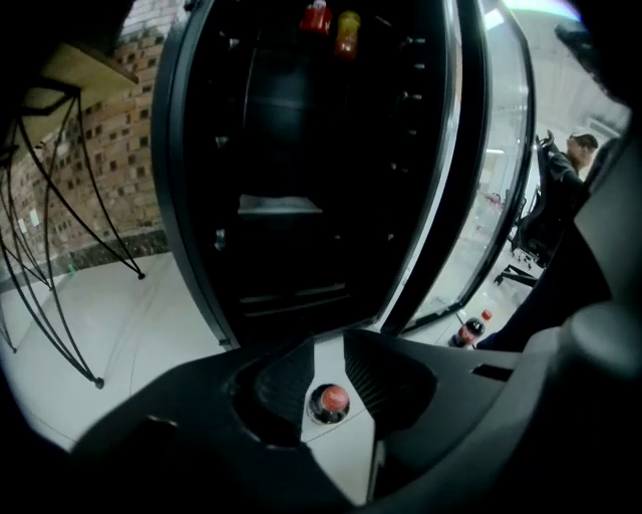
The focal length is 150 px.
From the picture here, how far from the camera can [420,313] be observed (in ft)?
1.286

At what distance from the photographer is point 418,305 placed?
0.292 m

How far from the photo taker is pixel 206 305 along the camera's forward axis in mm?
183

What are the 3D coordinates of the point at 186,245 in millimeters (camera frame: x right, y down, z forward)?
(-156, -11, 137)

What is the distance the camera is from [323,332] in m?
0.341

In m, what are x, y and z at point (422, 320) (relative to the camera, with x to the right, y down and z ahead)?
(0.297, 0.195, 0.384)

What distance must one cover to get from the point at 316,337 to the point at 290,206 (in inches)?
13.12

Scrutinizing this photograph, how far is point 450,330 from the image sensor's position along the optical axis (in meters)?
0.409

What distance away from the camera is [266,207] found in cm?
34.0

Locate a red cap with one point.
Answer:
(330, 400)

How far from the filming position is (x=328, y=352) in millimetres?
359

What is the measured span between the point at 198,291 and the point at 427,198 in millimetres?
393

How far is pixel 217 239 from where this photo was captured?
0.198 meters
